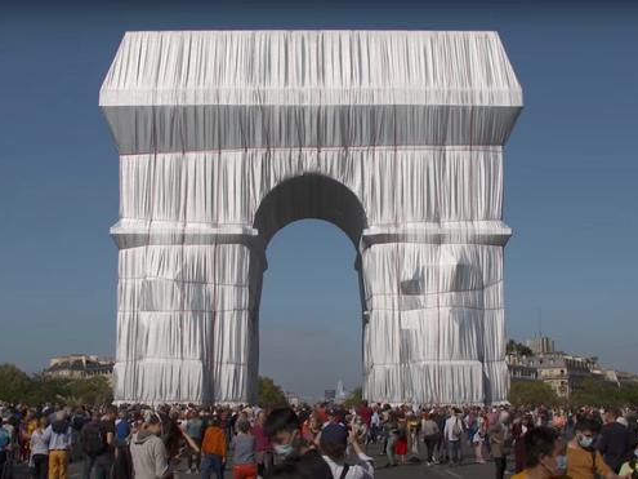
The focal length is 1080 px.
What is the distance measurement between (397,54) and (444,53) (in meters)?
1.59

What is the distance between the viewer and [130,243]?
35989 mm

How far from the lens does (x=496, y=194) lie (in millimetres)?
36667

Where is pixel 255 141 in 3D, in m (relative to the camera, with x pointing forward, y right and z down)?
(36.37, -2.12, -3.29)

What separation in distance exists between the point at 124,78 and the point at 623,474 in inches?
1144

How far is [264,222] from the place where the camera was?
39.2 m

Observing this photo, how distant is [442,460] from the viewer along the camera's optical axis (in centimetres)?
2424

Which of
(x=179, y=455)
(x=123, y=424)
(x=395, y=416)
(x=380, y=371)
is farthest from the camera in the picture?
(x=380, y=371)

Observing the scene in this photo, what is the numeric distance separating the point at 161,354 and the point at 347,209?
898 cm

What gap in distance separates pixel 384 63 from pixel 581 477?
2989 cm

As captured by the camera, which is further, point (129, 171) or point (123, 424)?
point (129, 171)

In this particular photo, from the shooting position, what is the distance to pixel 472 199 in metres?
36.5

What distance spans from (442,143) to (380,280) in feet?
16.7

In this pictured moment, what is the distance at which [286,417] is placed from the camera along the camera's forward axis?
6.50 m

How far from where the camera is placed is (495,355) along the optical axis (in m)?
35.9

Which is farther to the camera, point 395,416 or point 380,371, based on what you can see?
point 380,371

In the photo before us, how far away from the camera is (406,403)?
35036 mm

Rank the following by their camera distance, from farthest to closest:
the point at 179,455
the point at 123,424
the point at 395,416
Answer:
the point at 395,416, the point at 123,424, the point at 179,455

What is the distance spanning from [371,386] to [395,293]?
319 cm

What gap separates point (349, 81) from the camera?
3628 centimetres

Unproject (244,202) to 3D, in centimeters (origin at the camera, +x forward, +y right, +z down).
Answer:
(3618, -250, -125)

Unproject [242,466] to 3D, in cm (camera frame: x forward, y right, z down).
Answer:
(1238, -87, 260)

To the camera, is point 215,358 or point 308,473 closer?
point 308,473
